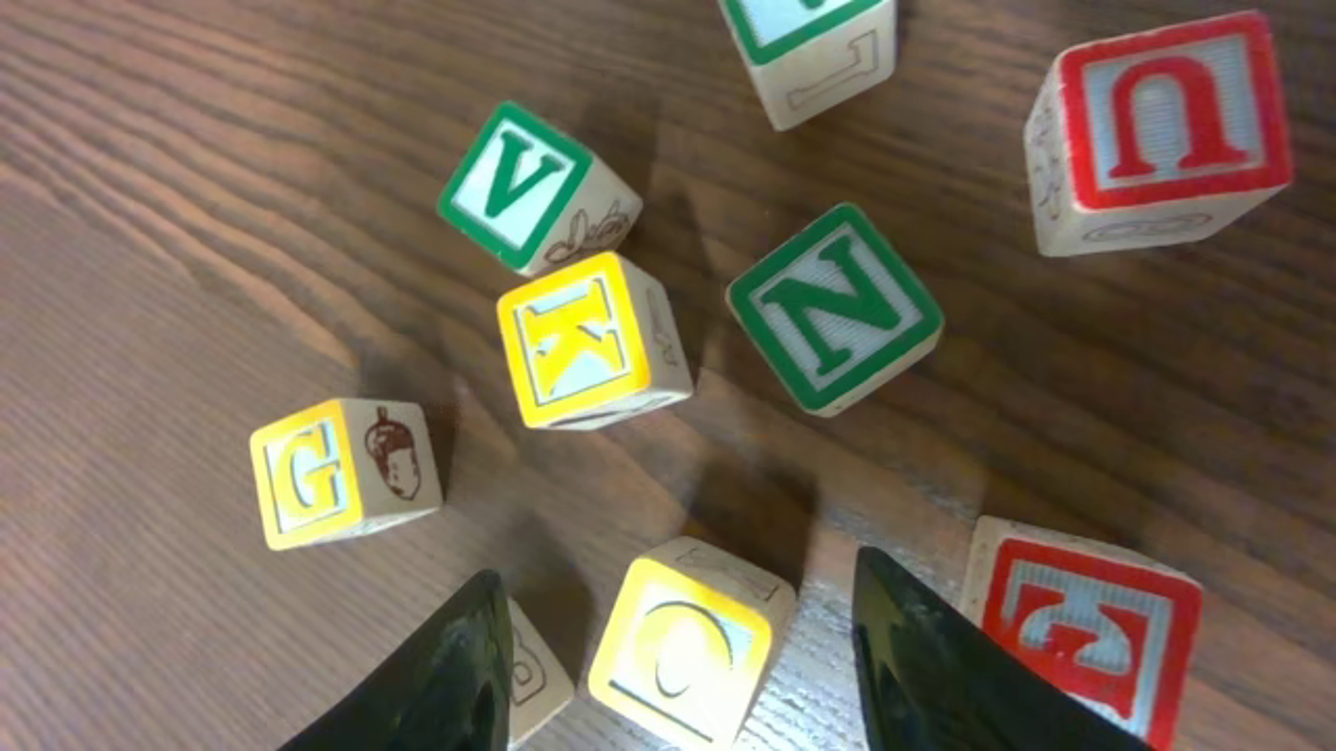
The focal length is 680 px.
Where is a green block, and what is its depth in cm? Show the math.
Pixel: (838, 311)
Edges: (786, 242), (887, 380)
Span in pixels = √((887 - 786)² + (380 - 242)²) = 171 px
Real span ≈ 3.1 cm
Distance from the camera = focal length · real span / span in pixels = 680 · 3.1 / 171 = 12.3 cm
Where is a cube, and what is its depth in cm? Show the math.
Pixel: (535, 199)
Edges: (501, 262), (580, 144)
Span in pixels = √((580 - 501)² + (262 - 144)²) = 142 px
Real span ≈ 3.0 cm
Distance from the camera = focal length · real span / span in pixels = 680 · 3.0 / 142 = 14.4 cm
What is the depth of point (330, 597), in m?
0.191
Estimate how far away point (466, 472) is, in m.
0.180
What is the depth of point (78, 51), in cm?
25.5
